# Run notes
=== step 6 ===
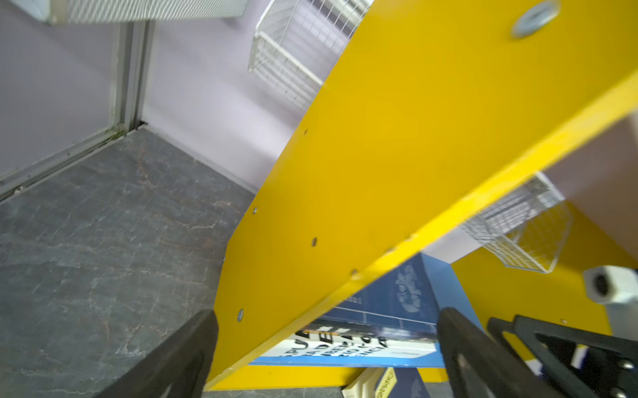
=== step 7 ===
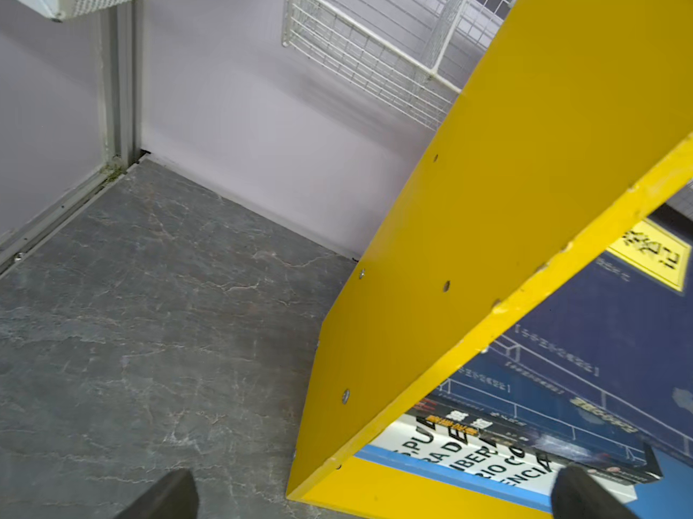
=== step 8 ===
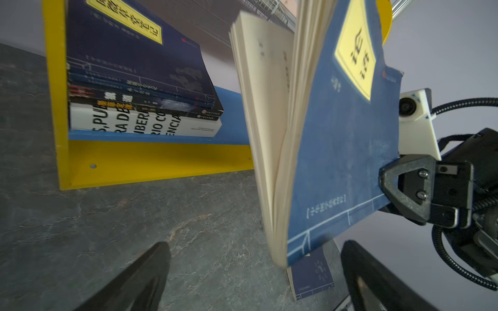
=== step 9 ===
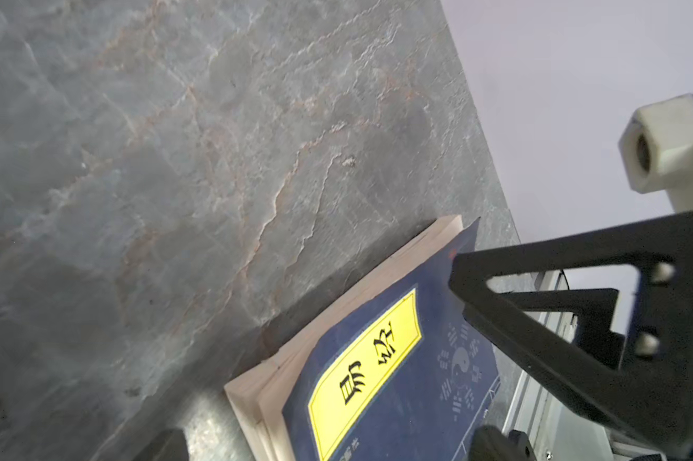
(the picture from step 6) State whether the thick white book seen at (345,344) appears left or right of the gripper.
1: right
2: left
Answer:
1
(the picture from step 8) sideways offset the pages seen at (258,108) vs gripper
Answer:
right 4 millimeters
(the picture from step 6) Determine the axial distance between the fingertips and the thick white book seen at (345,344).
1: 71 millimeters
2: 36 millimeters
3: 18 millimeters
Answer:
1
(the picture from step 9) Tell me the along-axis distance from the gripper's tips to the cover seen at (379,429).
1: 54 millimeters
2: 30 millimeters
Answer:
1
